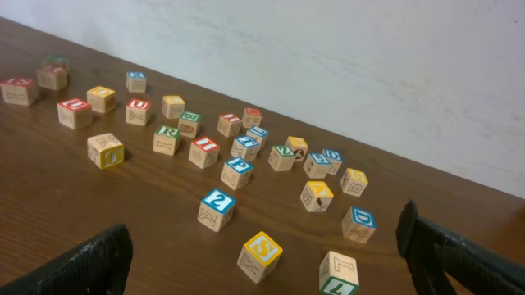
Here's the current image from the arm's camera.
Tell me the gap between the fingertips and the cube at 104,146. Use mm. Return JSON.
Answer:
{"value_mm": 292}
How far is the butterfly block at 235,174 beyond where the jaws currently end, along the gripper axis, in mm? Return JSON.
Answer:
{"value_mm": 230}
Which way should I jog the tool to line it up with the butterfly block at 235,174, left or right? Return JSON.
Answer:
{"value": "left"}
